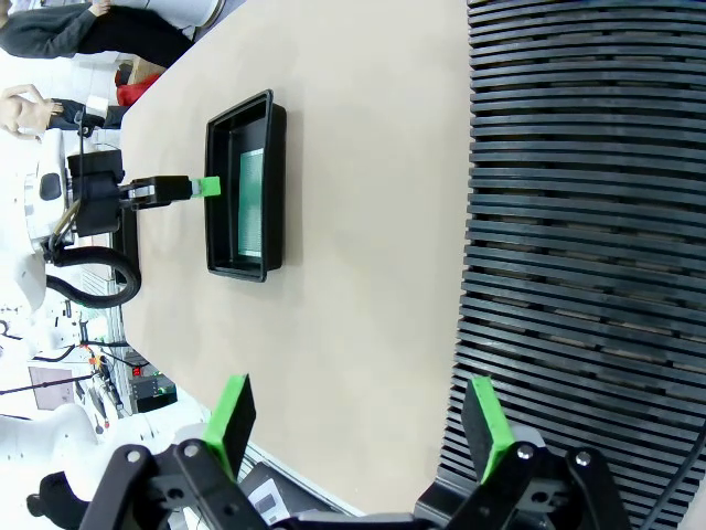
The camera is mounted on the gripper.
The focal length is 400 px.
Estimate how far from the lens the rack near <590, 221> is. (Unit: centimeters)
18.0

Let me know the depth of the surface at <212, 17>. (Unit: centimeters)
220.3

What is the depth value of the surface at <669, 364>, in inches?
6.2

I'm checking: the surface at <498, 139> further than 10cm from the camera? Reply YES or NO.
YES

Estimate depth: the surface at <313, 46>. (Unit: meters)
0.344

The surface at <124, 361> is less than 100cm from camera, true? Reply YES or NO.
NO

